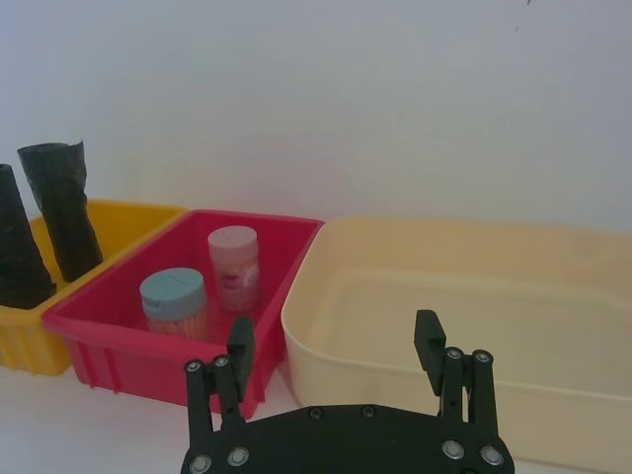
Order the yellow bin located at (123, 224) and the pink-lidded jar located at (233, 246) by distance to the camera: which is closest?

pink-lidded jar

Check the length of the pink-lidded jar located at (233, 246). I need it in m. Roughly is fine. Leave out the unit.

0.09

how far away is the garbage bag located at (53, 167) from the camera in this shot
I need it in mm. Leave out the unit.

413

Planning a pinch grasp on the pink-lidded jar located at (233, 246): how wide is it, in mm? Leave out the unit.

44

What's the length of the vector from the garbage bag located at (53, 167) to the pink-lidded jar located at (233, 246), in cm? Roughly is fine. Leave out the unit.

22

